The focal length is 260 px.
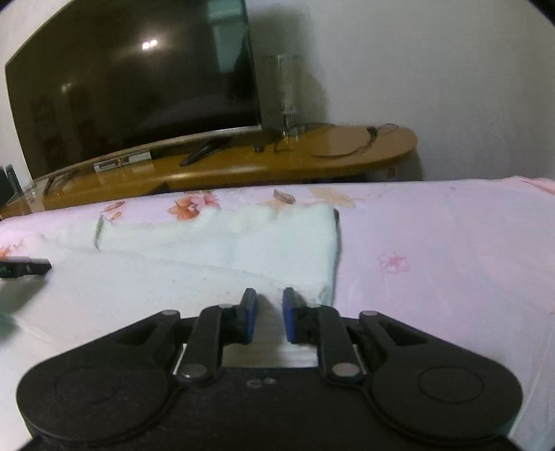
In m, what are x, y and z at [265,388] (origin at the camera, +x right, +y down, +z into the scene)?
(-0.002, 0.035, 0.052)

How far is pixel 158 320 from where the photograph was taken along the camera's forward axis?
8.4 centimetres

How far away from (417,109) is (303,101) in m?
0.434

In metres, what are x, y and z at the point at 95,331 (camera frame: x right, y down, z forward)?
(-0.131, 0.069, 0.147)

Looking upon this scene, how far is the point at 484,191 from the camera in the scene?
266 millimetres

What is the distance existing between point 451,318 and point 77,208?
519 millimetres

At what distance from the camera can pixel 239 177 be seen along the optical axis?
60.9cm

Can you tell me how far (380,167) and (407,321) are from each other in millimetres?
537

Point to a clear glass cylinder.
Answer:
(282, 93)

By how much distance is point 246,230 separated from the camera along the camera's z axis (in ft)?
0.755

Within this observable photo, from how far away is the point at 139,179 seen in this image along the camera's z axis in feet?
2.229

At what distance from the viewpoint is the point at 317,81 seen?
2.606 feet

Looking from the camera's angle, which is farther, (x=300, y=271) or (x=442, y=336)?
(x=300, y=271)

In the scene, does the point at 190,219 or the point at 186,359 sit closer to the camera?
the point at 186,359

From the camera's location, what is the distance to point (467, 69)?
0.632 metres

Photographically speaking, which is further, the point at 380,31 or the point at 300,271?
the point at 380,31

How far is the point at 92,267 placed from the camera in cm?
21.0

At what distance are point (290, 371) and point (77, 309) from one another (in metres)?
0.206
